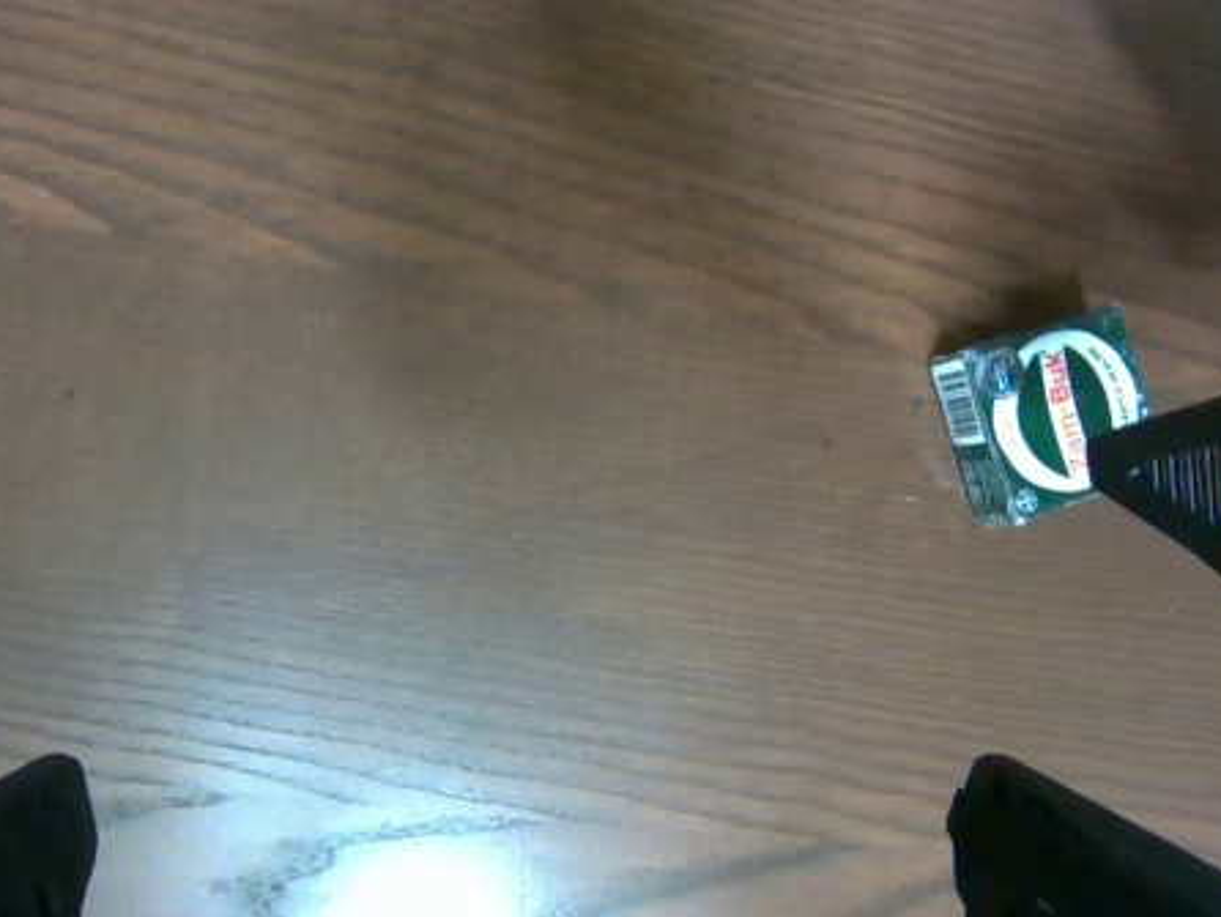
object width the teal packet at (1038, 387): 68 mm
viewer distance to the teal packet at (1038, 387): 307 mm
